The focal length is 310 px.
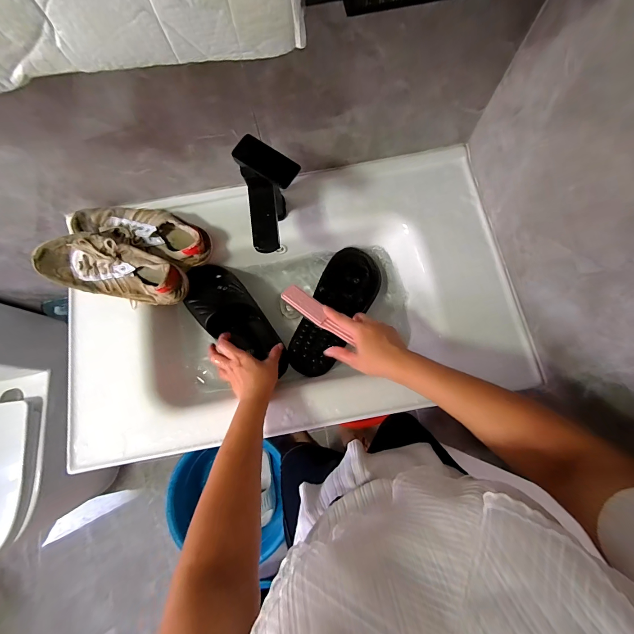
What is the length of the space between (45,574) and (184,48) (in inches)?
75.78

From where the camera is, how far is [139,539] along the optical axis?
1281 millimetres

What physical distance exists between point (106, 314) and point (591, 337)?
0.77 meters

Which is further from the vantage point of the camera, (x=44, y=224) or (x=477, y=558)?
(x=44, y=224)

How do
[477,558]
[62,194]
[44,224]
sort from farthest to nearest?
[44,224] > [62,194] > [477,558]

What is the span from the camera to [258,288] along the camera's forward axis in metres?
0.68

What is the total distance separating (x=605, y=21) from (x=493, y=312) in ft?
1.26

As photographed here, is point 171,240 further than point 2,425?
No

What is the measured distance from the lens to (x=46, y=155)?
1.585 ft

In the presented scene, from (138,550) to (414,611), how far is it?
5.009ft

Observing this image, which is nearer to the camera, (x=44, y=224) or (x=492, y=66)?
(x=492, y=66)

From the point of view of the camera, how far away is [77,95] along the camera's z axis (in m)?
0.41

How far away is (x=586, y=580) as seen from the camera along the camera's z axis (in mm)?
183

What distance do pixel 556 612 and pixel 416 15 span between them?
58.0cm

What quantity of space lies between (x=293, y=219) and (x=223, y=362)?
303mm

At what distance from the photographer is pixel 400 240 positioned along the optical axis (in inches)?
24.68

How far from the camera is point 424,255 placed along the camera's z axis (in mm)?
592

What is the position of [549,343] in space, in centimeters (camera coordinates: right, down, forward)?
(36.6, 4.2, 49.2)

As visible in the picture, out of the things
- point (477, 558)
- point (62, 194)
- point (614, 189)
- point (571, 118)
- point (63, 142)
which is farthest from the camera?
point (62, 194)

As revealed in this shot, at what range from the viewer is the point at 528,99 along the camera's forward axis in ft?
1.51

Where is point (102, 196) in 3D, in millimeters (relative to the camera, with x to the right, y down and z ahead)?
(-397, -222, 579)

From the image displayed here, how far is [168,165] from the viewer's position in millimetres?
547

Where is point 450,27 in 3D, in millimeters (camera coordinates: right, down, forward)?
(176, -381, 412)
